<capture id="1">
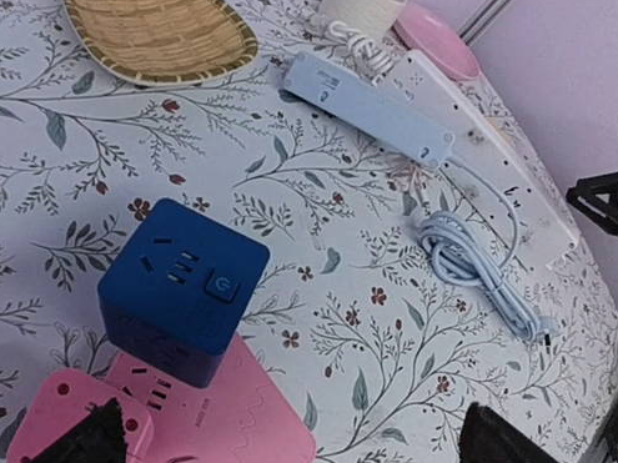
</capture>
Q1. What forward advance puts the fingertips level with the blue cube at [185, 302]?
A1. 7.4 cm

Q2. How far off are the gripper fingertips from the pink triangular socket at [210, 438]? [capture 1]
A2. 11.7 cm

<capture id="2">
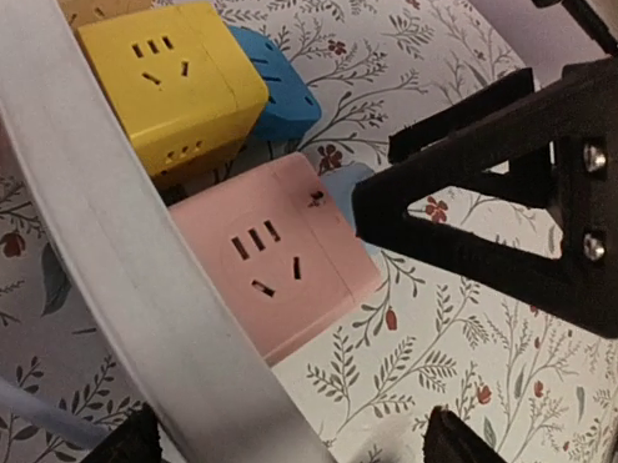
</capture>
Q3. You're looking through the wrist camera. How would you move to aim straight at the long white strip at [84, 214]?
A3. left: 5.1 cm; up: 4.7 cm

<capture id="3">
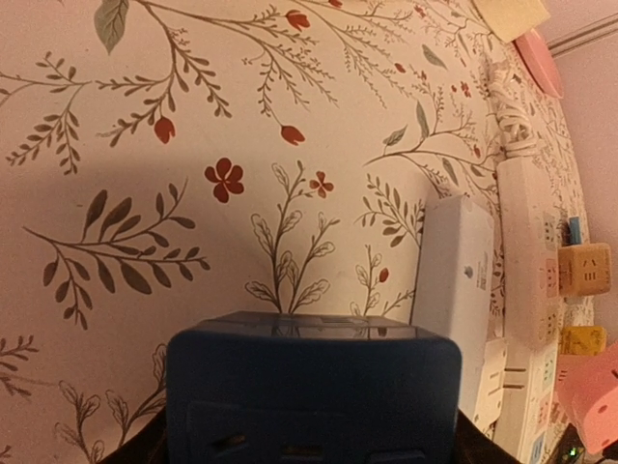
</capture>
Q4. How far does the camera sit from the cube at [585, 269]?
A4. 26.3 cm

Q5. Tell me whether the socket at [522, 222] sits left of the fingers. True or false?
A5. false

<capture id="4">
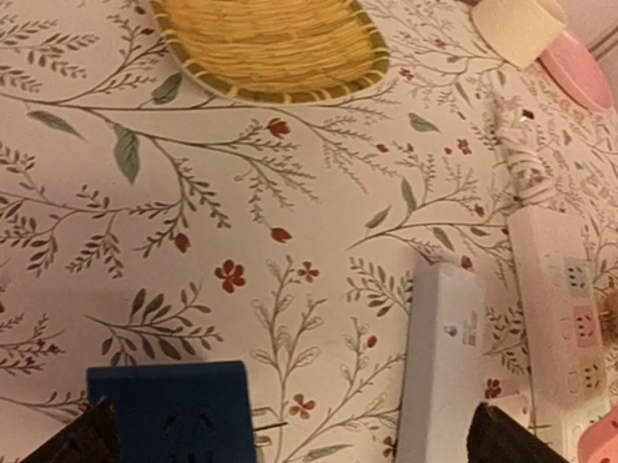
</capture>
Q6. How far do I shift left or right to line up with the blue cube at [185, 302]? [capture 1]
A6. left: 4.4 cm

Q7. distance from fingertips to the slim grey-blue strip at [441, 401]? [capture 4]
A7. 14.9 cm

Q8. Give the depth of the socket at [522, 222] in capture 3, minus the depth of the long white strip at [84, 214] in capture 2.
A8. 13.0 cm

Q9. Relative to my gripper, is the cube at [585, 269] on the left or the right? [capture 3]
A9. right

